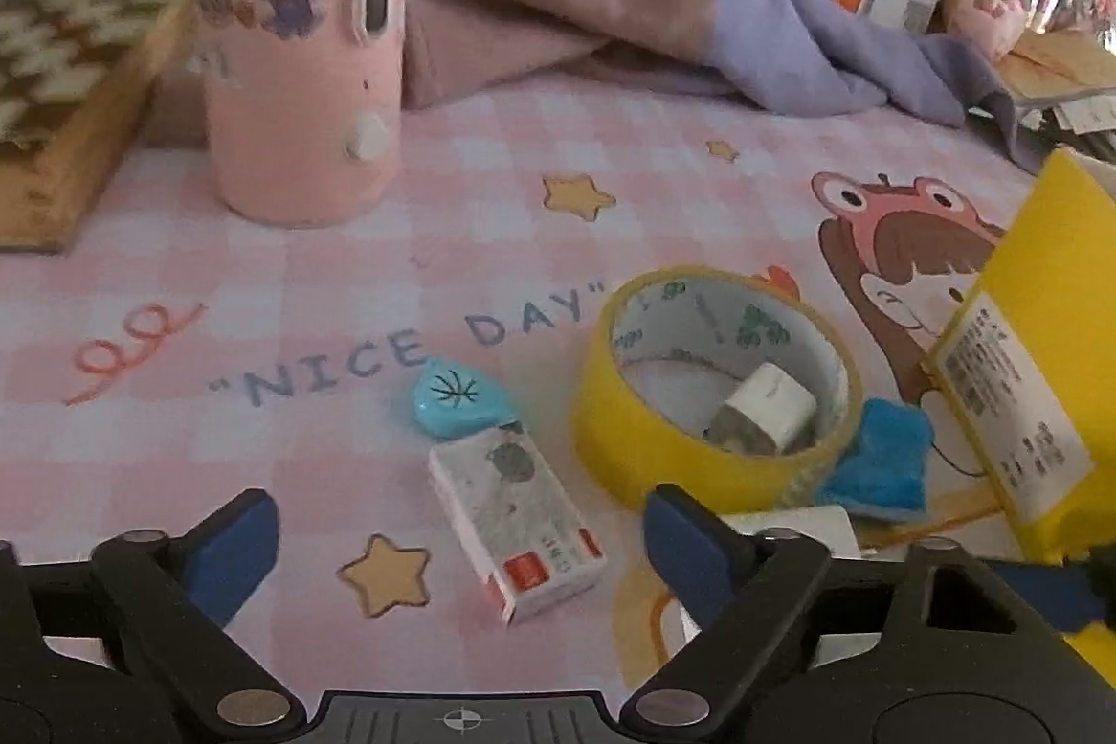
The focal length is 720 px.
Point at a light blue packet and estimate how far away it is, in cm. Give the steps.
Pixel: (455, 398)
Opposite edges: (411, 409), (498, 384)
Span in the image = √((498 - 411)² + (409 - 384)²) = 91 px
Physical span ≈ 3.0 cm
Depth = focal length · physical span / span in the image = 720 · 3.0 / 91 = 23.7 cm
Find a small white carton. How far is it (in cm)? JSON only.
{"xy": [515, 537], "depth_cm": 19.4}
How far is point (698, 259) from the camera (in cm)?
31.3
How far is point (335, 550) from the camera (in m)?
0.202
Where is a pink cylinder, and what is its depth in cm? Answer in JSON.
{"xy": [301, 20], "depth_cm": 23.3}
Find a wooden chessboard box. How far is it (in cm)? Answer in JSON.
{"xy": [5, 116], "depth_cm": 26.4}
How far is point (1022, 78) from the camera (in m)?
0.467
